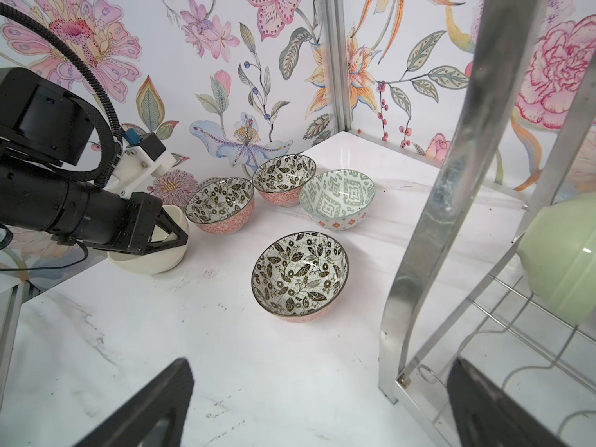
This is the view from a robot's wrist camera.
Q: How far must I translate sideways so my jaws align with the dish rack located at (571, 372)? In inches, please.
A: 9.5in to the right
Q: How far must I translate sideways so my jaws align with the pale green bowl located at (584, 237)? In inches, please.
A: 8.2in to the right
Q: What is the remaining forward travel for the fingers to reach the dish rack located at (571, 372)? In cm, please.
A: 9.6cm
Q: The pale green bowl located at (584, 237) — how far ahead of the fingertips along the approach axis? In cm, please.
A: 11.2cm
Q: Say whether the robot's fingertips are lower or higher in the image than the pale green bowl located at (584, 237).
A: lower
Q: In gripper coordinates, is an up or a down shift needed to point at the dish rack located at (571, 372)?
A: down
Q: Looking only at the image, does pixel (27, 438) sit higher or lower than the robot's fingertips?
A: lower
